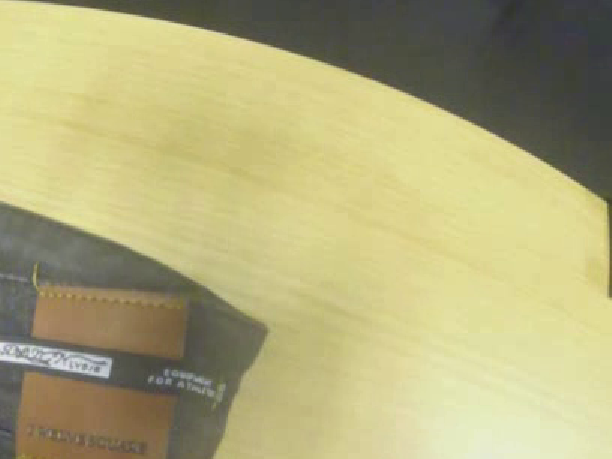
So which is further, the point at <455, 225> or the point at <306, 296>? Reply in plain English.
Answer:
Depth comparison of the point at <455, 225> and the point at <306, 296>: the farther is the point at <455, 225>.
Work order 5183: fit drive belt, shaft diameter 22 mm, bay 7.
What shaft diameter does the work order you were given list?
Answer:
22 mm
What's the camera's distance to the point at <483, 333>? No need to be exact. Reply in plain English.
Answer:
The camera sees the point at <483, 333> at a depth of 18 cm.
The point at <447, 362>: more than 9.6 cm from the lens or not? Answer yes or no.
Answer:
Yes.
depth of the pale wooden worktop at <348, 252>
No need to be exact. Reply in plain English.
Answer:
The distance between the camera and the pale wooden worktop at <348, 252> comes out to 18 cm.
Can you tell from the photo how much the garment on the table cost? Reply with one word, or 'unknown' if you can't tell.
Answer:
Unknown
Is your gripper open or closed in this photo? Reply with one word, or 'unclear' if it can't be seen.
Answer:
Unclear
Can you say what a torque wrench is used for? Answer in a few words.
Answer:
Tightening fasteners to a set torque
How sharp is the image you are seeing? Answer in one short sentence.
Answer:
The image is rather soft and slightly blurry.
